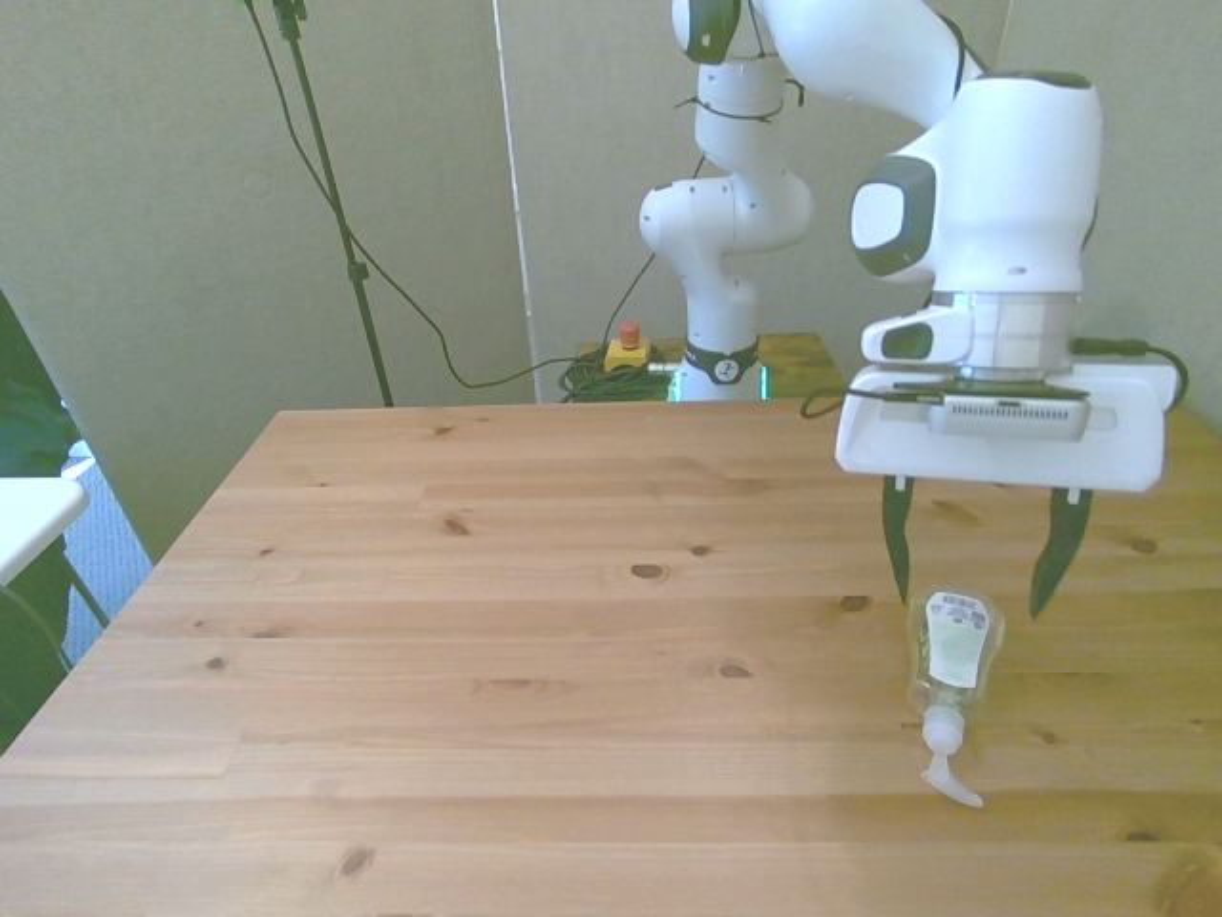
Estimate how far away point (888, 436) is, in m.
0.517
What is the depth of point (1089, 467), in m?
0.481
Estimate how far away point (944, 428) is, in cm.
50.4
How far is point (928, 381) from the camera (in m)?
0.492
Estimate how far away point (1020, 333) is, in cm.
45.4
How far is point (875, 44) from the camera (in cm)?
61.5
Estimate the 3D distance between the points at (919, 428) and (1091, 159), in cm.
18.4
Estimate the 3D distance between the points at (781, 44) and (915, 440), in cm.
38.6
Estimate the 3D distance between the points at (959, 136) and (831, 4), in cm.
22.6
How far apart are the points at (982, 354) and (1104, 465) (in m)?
0.110
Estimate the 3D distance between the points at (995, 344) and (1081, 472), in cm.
10.6
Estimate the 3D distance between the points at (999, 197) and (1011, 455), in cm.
16.4
